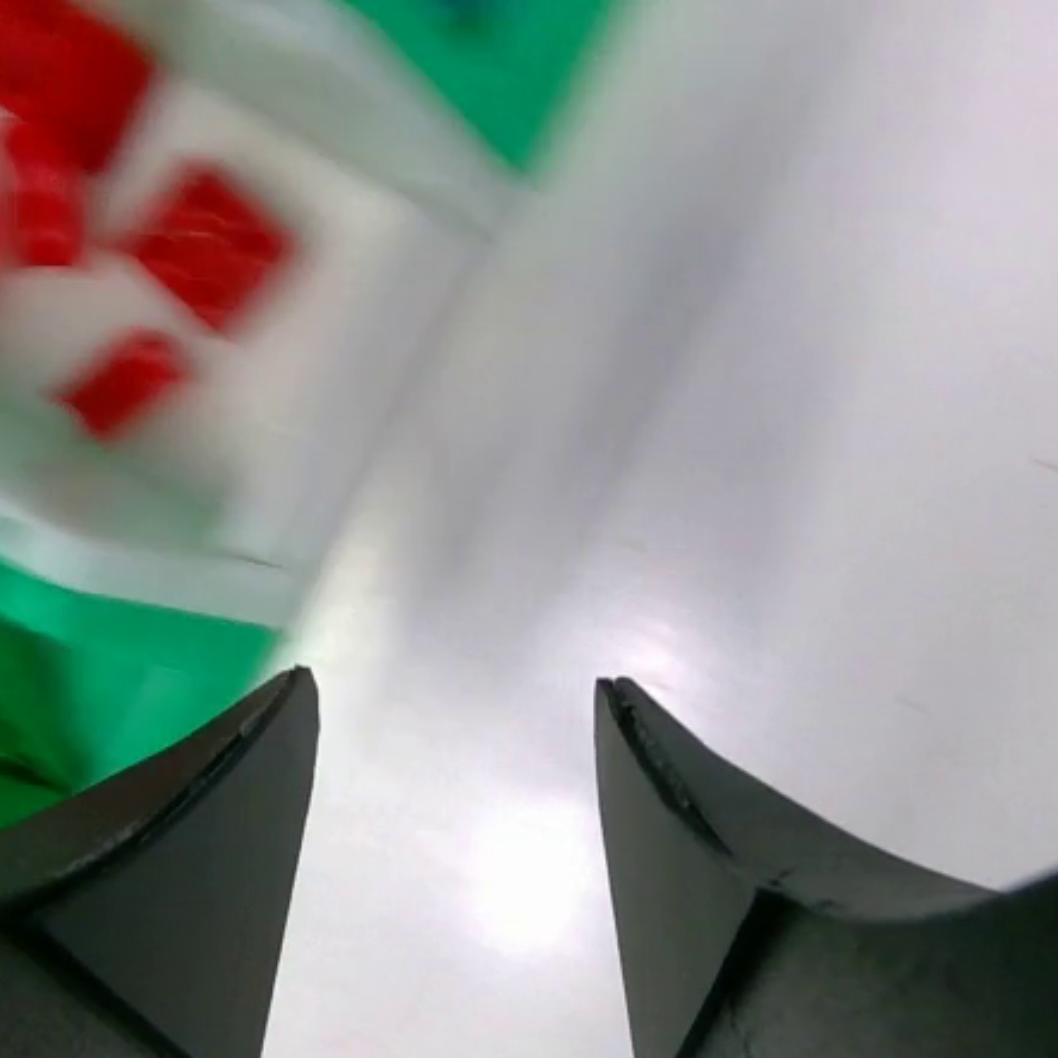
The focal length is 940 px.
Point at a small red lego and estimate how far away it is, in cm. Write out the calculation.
Pixel: (209, 245)
Endpoints: (170, 291), (248, 197)
Apparent span = sqrt((248 - 170)^2 + (291 - 197)^2) = 122 px
Real span ≈ 3.0 cm
Depth = focal length * real span / apparent span = 940 * 3.0 / 122 = 23.1 cm
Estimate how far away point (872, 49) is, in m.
0.242
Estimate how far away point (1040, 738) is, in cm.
27.7
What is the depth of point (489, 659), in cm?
26.8
